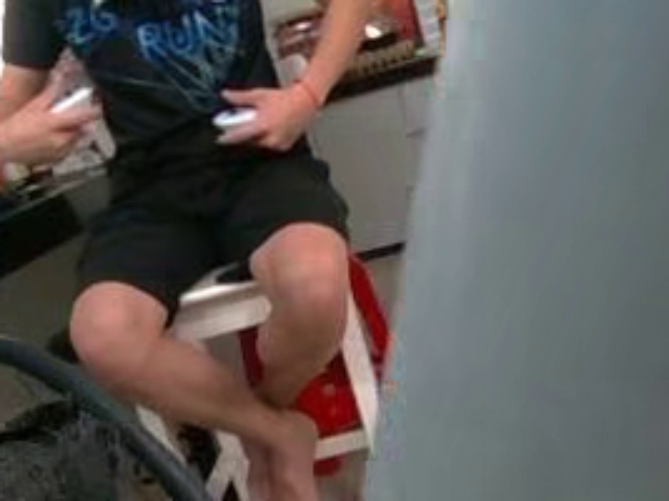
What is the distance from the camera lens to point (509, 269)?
0.160 ft

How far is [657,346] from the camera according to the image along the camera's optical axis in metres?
0.045

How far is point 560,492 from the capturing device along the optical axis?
0.048m

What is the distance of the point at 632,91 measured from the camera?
4.5cm

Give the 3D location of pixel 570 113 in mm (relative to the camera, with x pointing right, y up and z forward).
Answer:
(11, 6, 47)

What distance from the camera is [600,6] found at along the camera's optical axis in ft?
0.153

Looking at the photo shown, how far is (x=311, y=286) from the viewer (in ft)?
4.070

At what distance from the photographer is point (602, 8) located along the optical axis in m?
0.047

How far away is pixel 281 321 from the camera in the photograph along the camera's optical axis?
4.139 feet

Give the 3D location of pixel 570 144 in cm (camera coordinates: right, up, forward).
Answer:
(1.1, 0.5, 4.7)

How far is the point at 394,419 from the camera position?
0.187 feet
